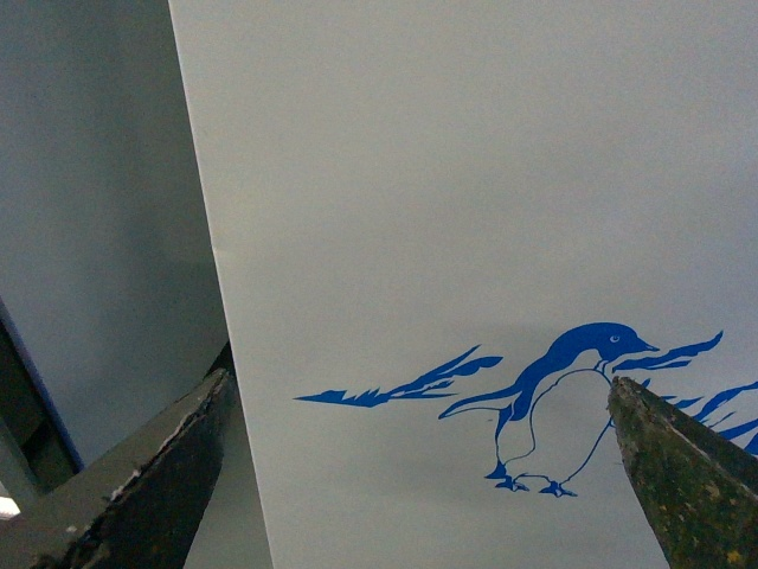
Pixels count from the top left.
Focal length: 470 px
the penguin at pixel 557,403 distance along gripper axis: 103 millimeters
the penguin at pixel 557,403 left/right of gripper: right
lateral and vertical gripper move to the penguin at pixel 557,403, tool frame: right 83 millimeters, then down 101 millimeters
